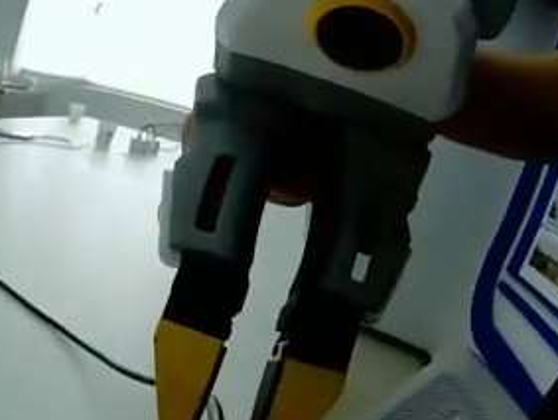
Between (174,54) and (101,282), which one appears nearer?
(101,282)

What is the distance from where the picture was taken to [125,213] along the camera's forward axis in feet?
2.42

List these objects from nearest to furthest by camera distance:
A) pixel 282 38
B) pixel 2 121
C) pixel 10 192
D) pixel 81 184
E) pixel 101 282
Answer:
pixel 282 38
pixel 101 282
pixel 10 192
pixel 81 184
pixel 2 121

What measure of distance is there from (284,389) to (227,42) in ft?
0.36

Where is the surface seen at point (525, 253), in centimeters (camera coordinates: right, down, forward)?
(120.4, 12.9, 177.1)

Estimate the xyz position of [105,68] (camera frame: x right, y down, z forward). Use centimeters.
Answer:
(-113.1, -104.5, 263.5)

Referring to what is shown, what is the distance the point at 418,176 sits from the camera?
0.15m

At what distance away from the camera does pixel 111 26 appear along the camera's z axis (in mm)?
2582

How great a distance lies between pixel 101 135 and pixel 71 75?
5.383 ft

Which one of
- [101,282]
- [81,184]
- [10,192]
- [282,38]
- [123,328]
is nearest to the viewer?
[282,38]

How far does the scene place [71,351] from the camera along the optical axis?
1.064 feet

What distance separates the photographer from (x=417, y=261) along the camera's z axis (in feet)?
8.29

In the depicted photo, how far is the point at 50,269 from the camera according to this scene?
1.469 feet

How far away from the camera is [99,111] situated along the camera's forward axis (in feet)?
8.58

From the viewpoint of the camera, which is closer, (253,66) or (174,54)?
(253,66)

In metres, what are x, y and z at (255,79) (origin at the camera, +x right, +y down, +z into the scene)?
(-0.006, -0.044, 0.136)

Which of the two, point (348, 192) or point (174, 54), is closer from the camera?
point (348, 192)

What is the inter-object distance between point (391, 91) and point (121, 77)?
2875 millimetres

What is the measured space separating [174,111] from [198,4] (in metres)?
0.76

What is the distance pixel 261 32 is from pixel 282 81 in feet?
0.07

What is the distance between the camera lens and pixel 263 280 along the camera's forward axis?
2.203 feet

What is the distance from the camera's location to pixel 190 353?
4.79 inches

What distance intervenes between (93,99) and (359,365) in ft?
7.91
